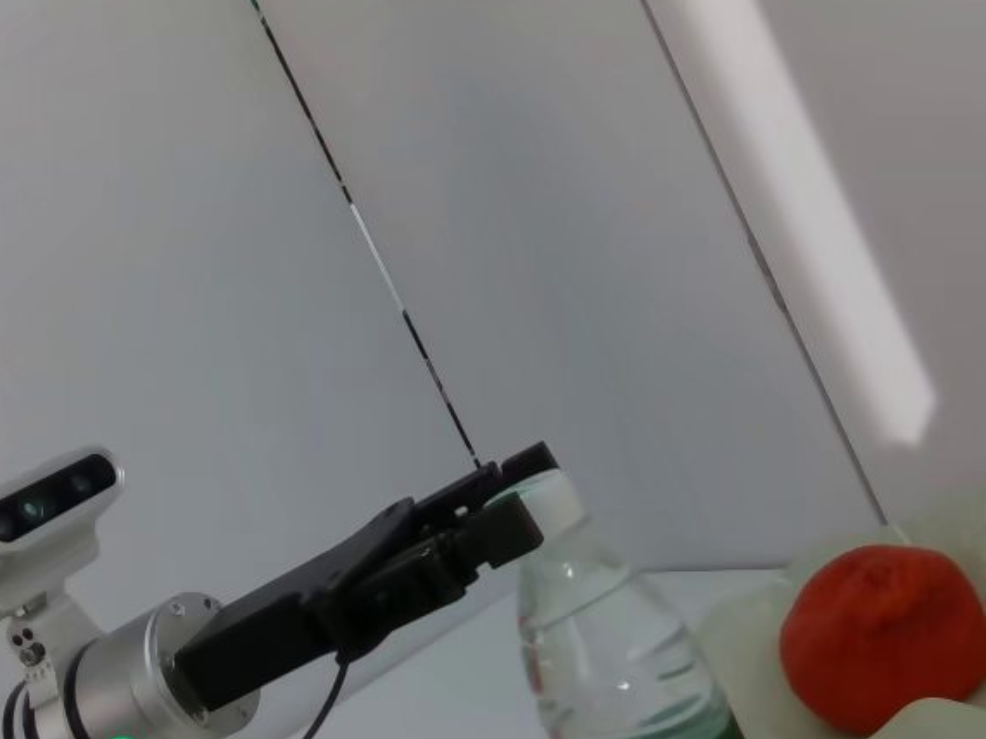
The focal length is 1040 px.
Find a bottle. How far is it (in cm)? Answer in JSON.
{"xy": [624, 674], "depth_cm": 33.6}
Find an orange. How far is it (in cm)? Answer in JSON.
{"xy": [883, 637], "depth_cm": 43.6}
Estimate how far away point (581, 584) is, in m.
0.34
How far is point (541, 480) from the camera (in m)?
0.35
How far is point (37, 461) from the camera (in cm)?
84.2
